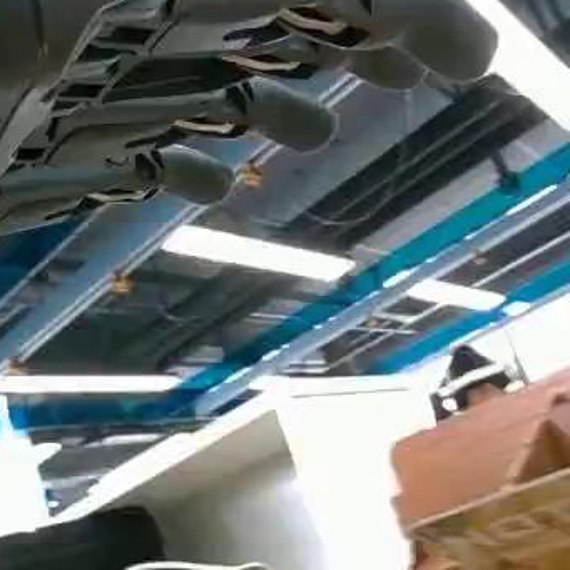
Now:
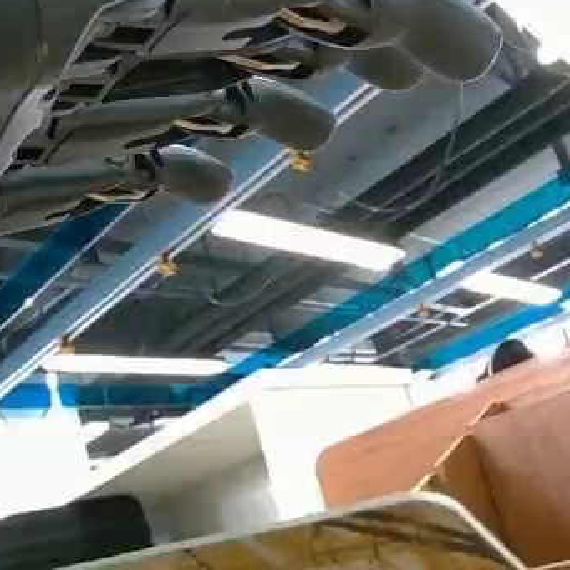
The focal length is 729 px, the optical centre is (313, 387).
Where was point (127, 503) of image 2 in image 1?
[137, 513]
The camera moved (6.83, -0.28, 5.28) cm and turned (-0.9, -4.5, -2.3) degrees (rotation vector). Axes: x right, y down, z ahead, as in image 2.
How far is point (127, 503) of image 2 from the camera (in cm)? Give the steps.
Same point in image 1: (137, 513)
Lens distortion: small
Without the rotation = (137, 513) rotated by (0.9, 4.5, 2.3) degrees = (192, 493)
Shift in x = 192 - 127 = 65 px
Pixels from centre = 192 - 313 = -121 px
Depth = (focal length * move right - pixels from centre * move ahead) / shift = (729 * 6.83 - (-121) * 5.28) / 65 = (4979.07 - (-638.88)) / 65 = 5617.95 / 65 = 86.4 cm
